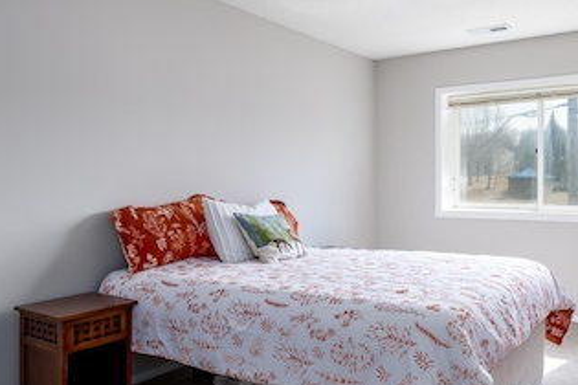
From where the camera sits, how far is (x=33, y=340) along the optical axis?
9.34 feet

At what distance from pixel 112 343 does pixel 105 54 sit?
164 cm

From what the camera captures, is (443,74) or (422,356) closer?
(422,356)

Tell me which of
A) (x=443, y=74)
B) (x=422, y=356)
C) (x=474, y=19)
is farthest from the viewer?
(x=443, y=74)

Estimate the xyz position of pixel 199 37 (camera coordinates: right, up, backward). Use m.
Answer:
(-0.58, 1.07, -3.86)

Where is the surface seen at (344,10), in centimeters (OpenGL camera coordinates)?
(43, 136, -395)

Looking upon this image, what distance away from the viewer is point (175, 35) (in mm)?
3721

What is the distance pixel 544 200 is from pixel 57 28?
3.87 meters

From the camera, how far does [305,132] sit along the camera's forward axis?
4.68 meters

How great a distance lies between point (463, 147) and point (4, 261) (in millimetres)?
3830

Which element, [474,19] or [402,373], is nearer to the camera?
[402,373]

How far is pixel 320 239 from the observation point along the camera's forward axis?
15.8 ft

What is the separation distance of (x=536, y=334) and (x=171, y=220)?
225cm

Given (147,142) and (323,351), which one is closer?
(323,351)

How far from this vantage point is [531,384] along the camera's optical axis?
8.54ft

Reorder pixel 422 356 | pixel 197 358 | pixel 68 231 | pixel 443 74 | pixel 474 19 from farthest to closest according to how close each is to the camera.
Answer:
pixel 443 74 → pixel 474 19 → pixel 68 231 → pixel 197 358 → pixel 422 356

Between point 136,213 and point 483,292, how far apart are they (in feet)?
6.77

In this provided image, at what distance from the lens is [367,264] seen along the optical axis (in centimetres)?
310

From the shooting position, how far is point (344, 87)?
16.8ft

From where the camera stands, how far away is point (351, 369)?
212 centimetres

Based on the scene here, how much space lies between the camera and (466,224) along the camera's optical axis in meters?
4.86

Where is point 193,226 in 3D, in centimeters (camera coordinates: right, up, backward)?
(-56, -21, -353)

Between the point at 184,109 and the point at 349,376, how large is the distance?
2.28 metres
